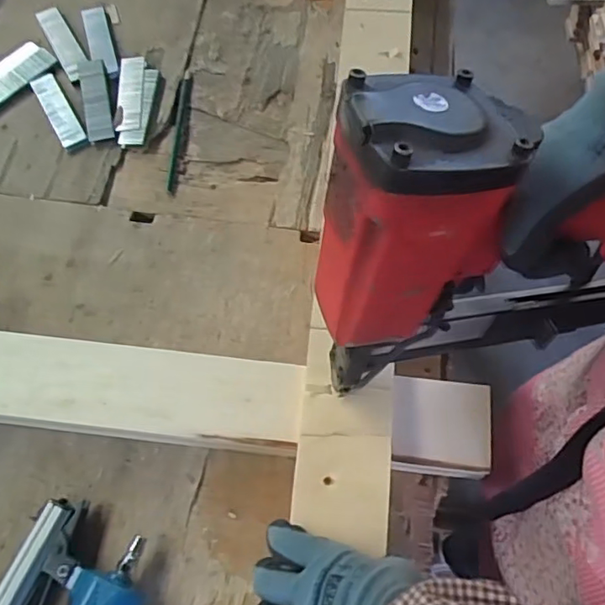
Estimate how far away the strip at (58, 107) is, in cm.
61.9
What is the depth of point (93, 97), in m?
0.615
